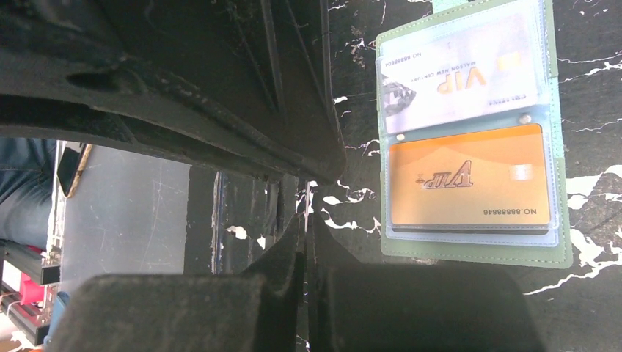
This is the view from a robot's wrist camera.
Suppose the planner mirrors the frame horizontally. Which side, right or left, holds the pale credit card at <460, 77>?
A) left B) right
=> A
If you stood opposite the camera facing the lens, which side is the orange card at <469, 177> on, left or right?
A) left B) right
=> A
